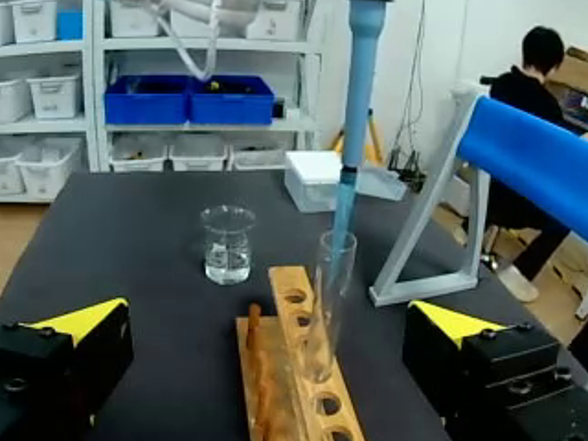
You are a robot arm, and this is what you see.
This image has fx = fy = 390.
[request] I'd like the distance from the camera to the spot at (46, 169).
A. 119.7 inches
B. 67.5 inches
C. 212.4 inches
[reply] B
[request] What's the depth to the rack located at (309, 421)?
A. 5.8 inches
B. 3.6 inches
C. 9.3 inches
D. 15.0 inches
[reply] C
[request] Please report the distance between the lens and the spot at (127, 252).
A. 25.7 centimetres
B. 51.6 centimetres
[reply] B
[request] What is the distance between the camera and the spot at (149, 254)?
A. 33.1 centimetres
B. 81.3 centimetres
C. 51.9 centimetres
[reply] C
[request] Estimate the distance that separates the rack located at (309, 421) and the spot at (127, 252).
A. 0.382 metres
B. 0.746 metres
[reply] A
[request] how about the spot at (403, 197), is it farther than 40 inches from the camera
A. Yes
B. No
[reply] B
